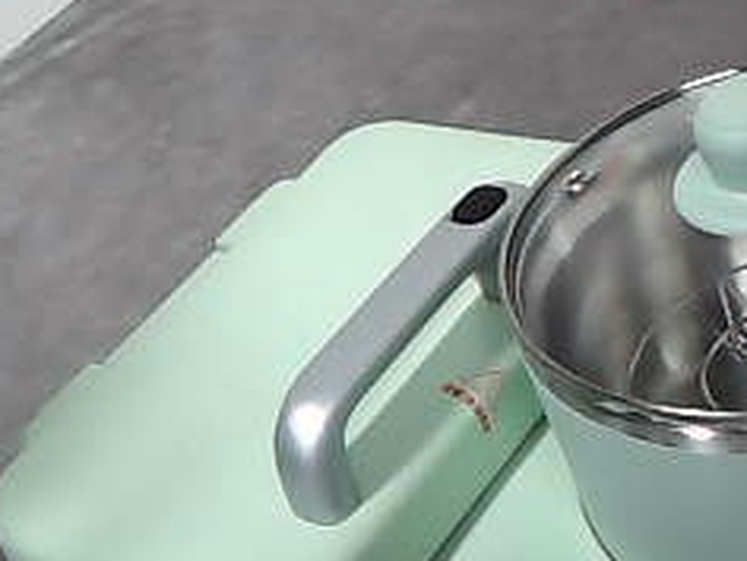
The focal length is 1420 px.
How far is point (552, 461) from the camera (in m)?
0.483
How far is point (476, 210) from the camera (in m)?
0.484
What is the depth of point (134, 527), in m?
0.484
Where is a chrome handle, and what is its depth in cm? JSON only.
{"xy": [311, 442], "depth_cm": 44.1}
